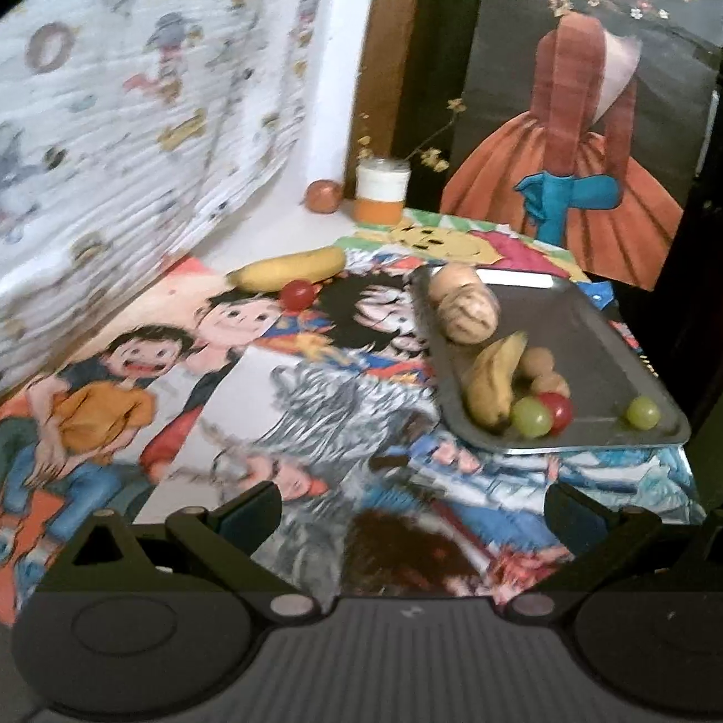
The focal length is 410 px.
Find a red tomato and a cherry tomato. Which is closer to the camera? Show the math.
Red tomato: pixel (558, 409), depth: about 25.8 cm
Cherry tomato: pixel (297, 294), depth: about 34.7 cm
Comparison: 25.8 < 34.7
Answer: red tomato
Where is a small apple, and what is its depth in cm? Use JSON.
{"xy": [322, 196], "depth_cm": 61.9}
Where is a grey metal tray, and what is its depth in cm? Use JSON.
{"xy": [575, 339], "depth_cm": 38.9}
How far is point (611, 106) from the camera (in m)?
0.69
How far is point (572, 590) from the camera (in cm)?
6.1
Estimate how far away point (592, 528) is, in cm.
10.1
